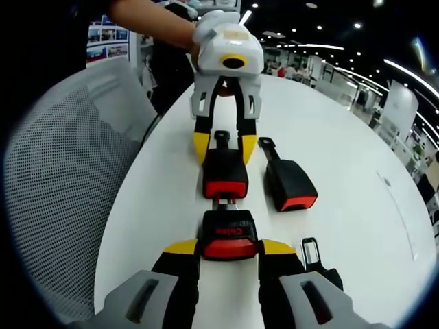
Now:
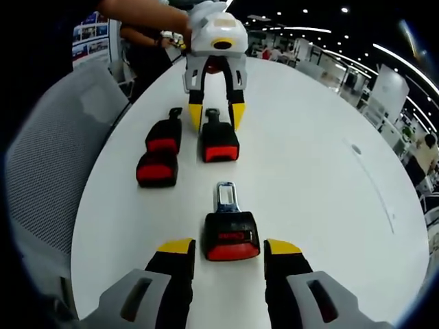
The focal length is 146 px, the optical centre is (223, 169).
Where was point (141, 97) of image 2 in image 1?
[171, 111]
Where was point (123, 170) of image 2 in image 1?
[165, 213]
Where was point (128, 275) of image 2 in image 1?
on the gripper
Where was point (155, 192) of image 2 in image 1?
hidden
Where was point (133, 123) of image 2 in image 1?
[168, 143]
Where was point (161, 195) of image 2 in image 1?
hidden
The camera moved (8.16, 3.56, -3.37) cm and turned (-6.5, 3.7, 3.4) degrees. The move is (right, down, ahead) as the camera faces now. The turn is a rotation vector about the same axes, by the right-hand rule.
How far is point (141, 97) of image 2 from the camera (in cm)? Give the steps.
Match in image 1: (171, 111)
Lens distortion: too large to triangulate
Estimated depth: about 36.1 cm
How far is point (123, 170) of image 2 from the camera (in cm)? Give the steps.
Match in image 1: (165, 213)
Lens distortion: too large to triangulate
Estimated depth: about 18.6 cm
